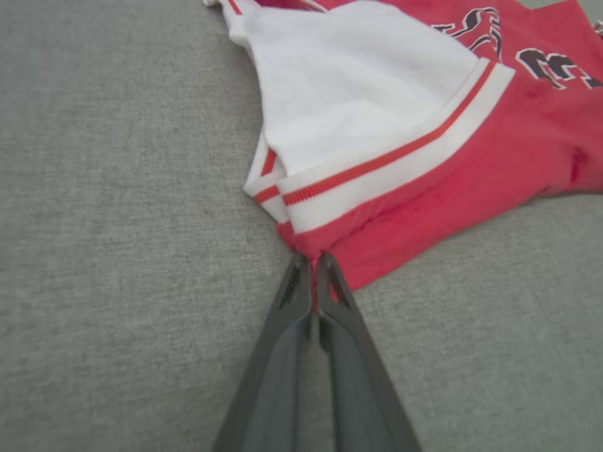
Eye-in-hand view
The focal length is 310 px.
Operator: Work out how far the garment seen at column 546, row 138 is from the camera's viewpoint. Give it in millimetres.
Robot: about 143 millimetres
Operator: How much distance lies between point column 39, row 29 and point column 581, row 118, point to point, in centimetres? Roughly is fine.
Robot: about 28 centimetres
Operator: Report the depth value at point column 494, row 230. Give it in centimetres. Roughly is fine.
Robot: about 13 centimetres
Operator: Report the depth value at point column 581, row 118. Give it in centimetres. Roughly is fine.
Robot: about 17 centimetres
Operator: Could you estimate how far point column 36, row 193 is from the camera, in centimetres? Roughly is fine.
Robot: about 10 centimetres
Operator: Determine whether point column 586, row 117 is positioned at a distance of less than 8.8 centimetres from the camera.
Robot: no
